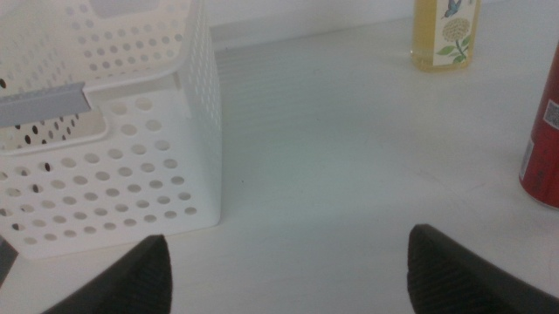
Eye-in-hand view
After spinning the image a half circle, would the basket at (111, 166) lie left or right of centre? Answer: right
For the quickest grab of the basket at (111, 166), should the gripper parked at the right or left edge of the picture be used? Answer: left
